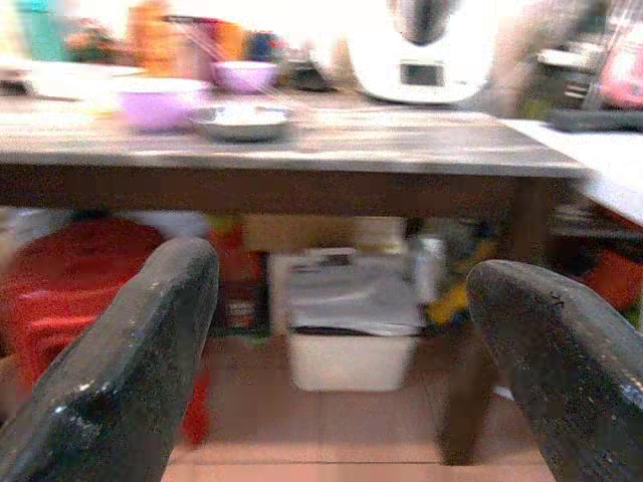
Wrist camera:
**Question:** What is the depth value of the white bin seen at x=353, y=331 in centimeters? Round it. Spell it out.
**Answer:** ninety-seven centimetres

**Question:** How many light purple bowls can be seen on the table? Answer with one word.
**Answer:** Two

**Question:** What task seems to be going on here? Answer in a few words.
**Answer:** Unclear; gripper empty, facing a cluttered table

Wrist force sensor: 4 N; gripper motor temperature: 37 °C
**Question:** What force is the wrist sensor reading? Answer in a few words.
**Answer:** 4 N

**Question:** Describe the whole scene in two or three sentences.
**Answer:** An empty gripper with two dark, worn fingers faces a wooden table cluttered with bowls, a metal dish and a white appliance. Under the table are a white container, some boxes and other stored items, with a red plastic stool to the left. The floor is tiled in a reddish brown, and the picture is blurry.

